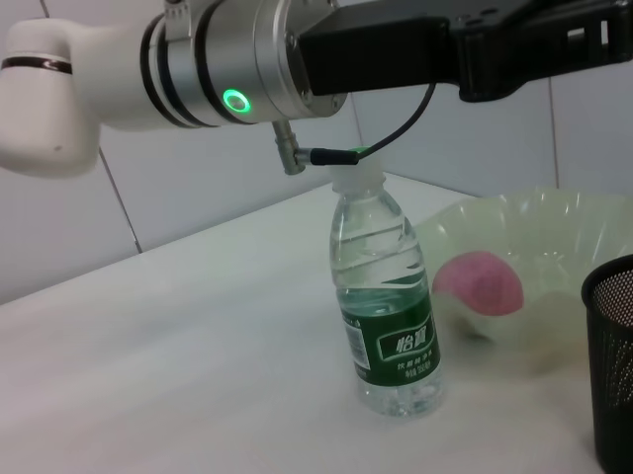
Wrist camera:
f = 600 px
Which is farther away in this picture, pixel (x=455, y=453) or the fruit plate at (x=554, y=247)?
Answer:
The fruit plate at (x=554, y=247) is deeper.
In this picture, how far from the camera is the peach at (x=480, y=286), in m?
Answer:
0.435 m or so.
From the camera's point of view, is pixel (x=204, y=267) or pixel (x=266, y=168) farther away?
Answer:
I think pixel (x=266, y=168).
